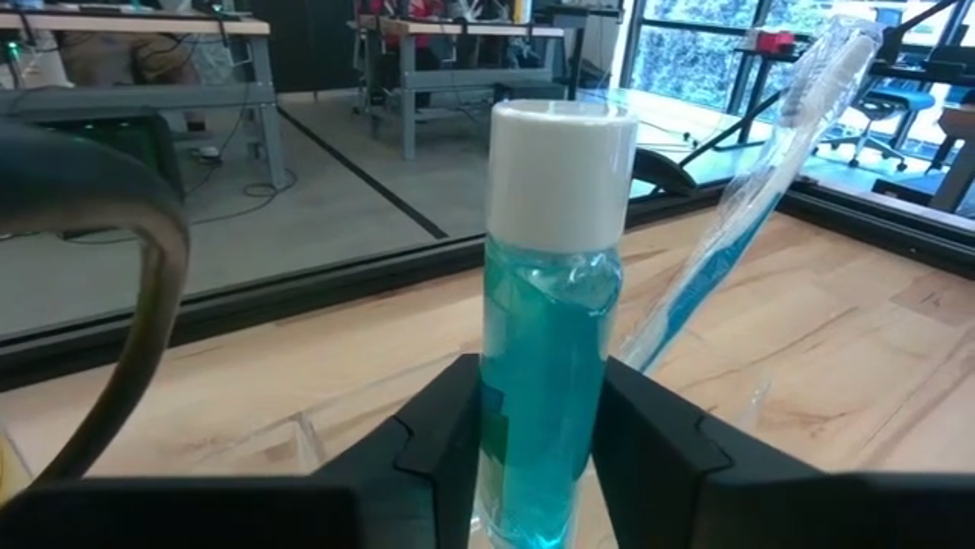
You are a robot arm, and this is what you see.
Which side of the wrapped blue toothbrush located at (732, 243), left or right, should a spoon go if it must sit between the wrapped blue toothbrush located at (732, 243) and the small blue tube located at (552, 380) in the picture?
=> Left
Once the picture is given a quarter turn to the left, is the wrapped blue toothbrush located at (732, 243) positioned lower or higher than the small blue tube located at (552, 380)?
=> Higher
